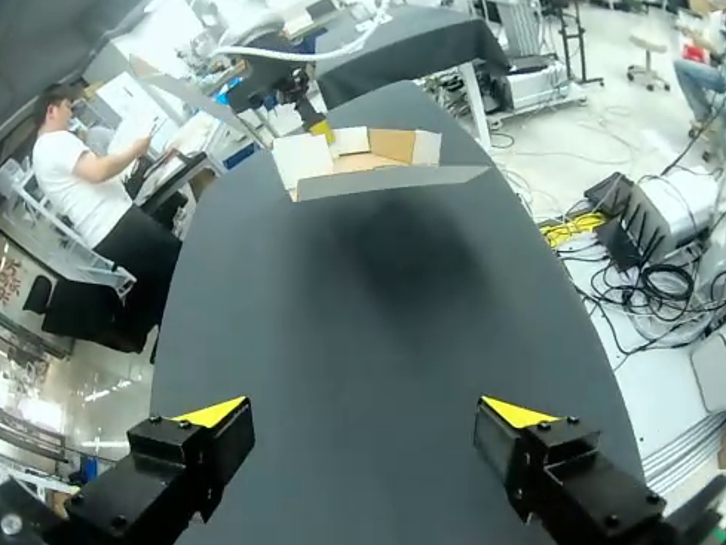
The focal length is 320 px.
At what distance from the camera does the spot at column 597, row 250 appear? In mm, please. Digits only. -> 903
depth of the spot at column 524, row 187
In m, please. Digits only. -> 1.270
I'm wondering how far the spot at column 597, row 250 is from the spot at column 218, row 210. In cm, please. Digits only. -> 122.8
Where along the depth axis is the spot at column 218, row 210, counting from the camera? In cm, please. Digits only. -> 72.4
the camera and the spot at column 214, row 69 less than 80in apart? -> no
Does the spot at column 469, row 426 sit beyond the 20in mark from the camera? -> no
